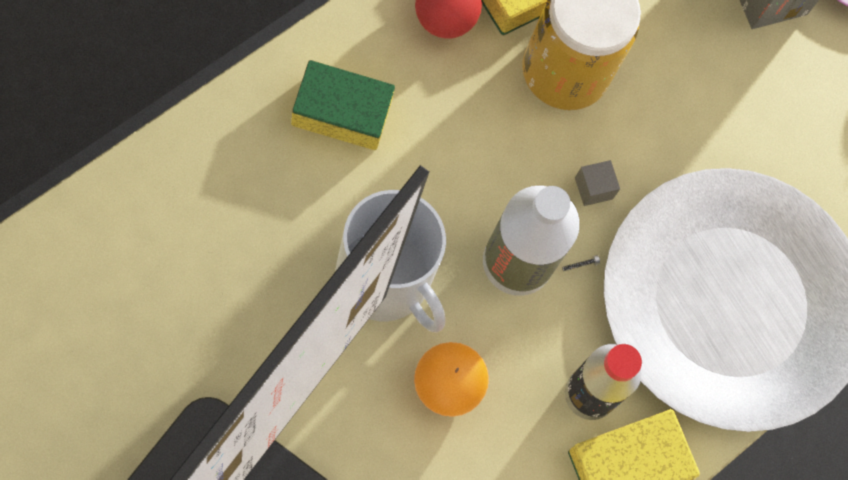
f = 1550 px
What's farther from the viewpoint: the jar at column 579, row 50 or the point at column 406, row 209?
The jar at column 579, row 50.
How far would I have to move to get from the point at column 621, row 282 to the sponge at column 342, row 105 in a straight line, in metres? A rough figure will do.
0.3 meters.
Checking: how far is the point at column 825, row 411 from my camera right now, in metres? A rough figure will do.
2.3 meters.
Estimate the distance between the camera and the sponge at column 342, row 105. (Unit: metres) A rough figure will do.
1.4 meters.
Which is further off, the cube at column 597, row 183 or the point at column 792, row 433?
The point at column 792, row 433.
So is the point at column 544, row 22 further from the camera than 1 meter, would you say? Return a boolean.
True
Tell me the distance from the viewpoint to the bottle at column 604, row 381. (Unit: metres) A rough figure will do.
1.3 meters.
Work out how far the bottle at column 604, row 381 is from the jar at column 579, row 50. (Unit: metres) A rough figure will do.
0.3 meters.
